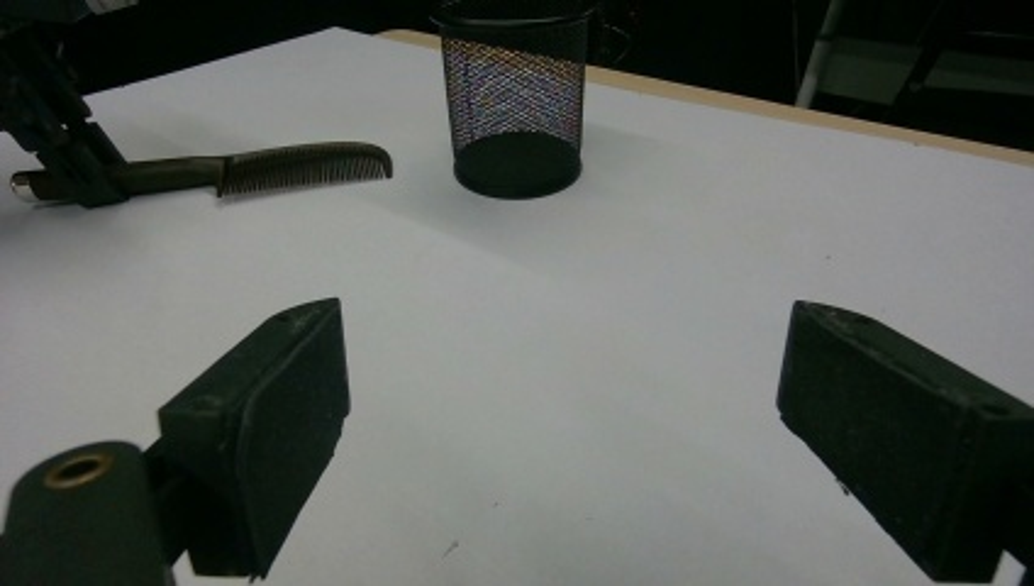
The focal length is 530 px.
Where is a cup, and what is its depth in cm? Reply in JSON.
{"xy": [515, 42], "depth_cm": 26.0}
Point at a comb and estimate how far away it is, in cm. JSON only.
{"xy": [320, 164], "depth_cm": 34.4}
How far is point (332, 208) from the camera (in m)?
0.315
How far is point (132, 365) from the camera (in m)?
0.223
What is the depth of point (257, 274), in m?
0.269
